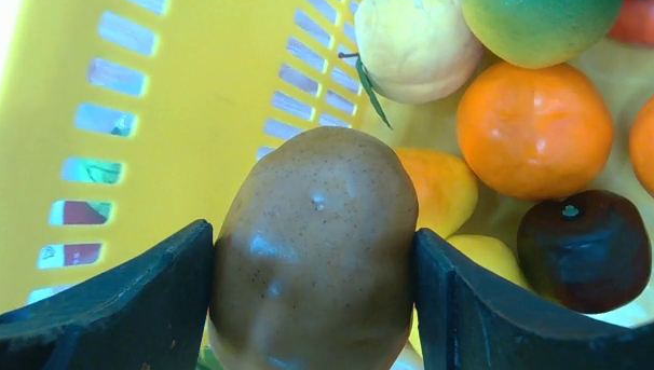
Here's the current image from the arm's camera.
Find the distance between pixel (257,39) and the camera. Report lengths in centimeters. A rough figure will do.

22 centimeters

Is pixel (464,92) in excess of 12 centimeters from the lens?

yes

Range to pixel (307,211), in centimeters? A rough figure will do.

12 centimeters

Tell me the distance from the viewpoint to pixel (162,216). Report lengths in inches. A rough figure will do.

8 inches

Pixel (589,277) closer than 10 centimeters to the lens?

no

